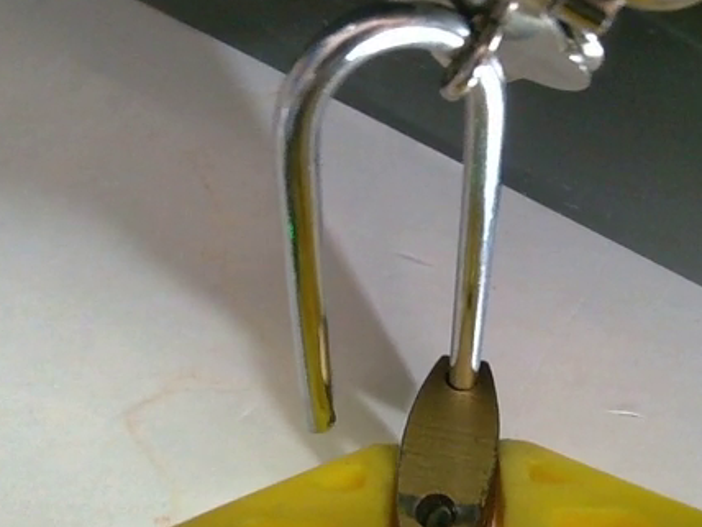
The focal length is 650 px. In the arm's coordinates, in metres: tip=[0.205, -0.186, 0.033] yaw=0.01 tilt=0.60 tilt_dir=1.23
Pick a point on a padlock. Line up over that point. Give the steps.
Padlock: pixel (448, 458)
Where the gripper would land: (446, 477)
Gap right in the picture ≈ -0.002 m
Gap up in the picture ≈ 0.004 m
Picture right, in the arm's axes = (cos(yaw), sin(yaw)) = (cos(0.01), sin(0.01)) = (1.000, 0.010)
Picture up, in the arm's axes = (-sin(yaw), cos(yaw)) = (-0.010, 1.000)
Move = gap right × picture right + gap up × picture up = -0.002 × (1.000, 0.010) + 0.004 × (-0.010, 1.000) = (-0.002, 0.004) m
New position = tip + move = (0.205, -0.186) + (-0.002, 0.004) = (0.203, -0.182) m
Distance to move = √((-0.002)² + 0.004²) = 0.004 m
Lined up before moving (within 0.02 m)? 0.004 < 0.02, so yes
